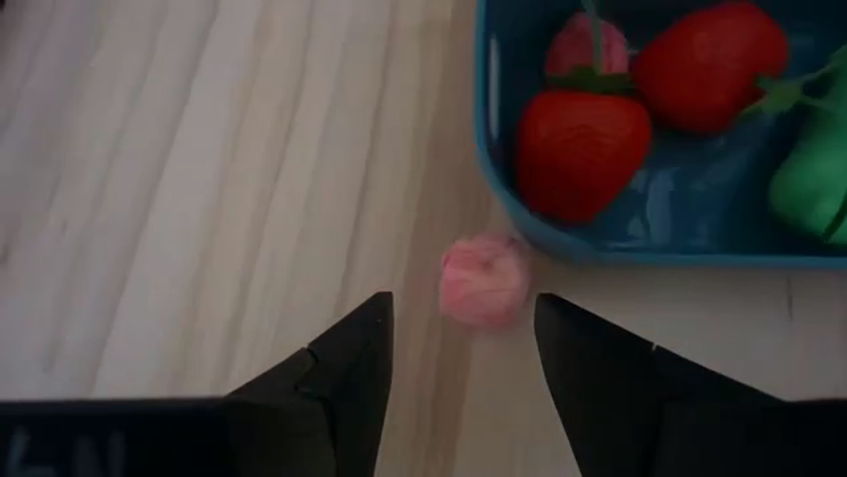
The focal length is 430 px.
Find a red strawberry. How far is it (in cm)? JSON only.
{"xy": [698, 68], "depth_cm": 13.2}
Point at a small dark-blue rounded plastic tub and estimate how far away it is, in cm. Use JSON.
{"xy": [690, 217], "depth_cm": 14.4}
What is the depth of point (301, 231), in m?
0.169
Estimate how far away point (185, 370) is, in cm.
16.2
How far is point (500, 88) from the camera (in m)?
0.158
